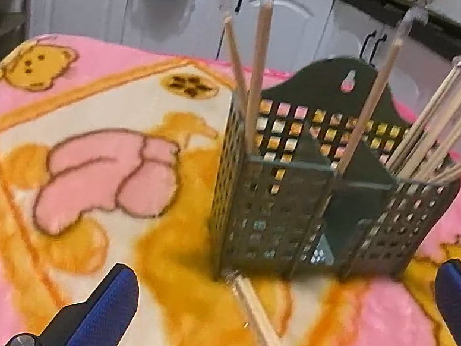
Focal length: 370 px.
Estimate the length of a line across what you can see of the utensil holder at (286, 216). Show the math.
Physical size ≈ 17.0 cm
Edges: (334, 58), (334, 273)
Size in pixels = 273 - 58 = 215 px
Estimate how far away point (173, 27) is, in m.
1.330
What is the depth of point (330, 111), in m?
0.286
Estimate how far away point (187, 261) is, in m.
0.266
